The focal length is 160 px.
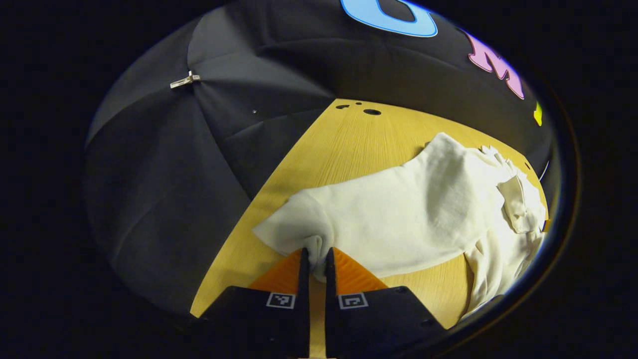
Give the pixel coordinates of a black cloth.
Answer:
[164,164]

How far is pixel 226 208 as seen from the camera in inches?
18.93

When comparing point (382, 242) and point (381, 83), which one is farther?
point (381, 83)

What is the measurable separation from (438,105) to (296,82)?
0.516m

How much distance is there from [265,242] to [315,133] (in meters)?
0.272

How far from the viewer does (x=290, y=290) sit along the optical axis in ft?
0.245

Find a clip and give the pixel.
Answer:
(185, 81)

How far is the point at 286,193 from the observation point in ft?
0.724

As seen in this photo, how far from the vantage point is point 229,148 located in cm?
45.0

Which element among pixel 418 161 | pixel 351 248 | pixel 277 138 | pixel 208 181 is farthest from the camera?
pixel 277 138

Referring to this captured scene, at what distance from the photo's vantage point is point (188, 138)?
1.046 ft

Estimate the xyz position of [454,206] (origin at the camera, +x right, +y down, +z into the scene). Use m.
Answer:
(0.185, 0.034, 0.157)

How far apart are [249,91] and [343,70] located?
315 millimetres

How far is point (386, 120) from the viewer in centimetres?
38.6

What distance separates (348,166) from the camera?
0.252m

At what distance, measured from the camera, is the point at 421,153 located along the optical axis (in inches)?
9.77

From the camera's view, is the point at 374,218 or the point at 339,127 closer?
the point at 374,218

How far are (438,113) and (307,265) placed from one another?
669 millimetres

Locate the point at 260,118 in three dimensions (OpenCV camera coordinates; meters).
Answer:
(-0.192, -0.248, 0.472)
